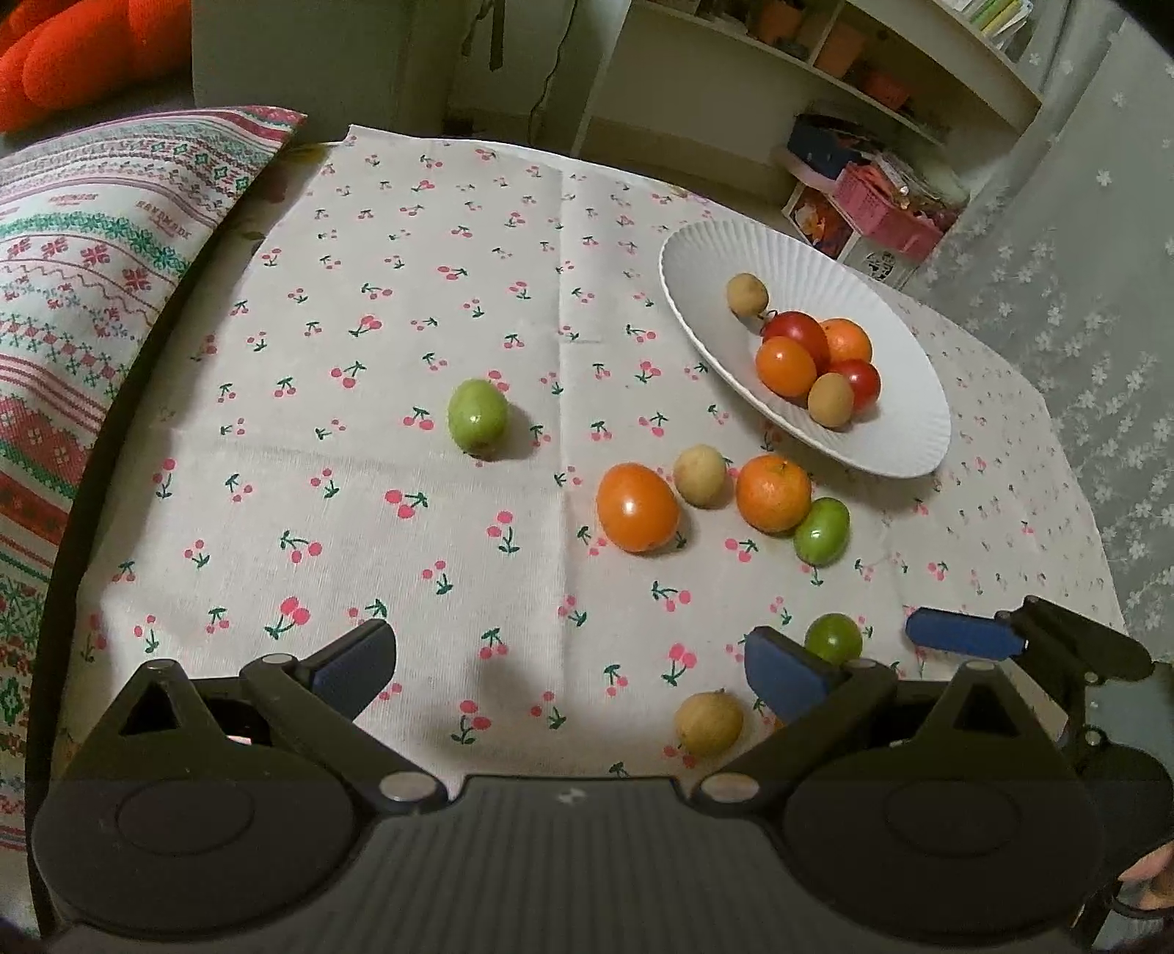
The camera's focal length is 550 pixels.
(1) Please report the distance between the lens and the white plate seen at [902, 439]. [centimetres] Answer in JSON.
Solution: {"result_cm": 27.8}
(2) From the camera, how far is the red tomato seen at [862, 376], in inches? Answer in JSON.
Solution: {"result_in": 10.6}
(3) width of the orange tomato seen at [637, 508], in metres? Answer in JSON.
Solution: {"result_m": 0.032}
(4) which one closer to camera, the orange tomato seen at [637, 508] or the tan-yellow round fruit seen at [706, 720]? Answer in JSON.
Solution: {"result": "tan-yellow round fruit"}
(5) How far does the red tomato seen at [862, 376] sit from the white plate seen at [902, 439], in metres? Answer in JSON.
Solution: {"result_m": 0.048}
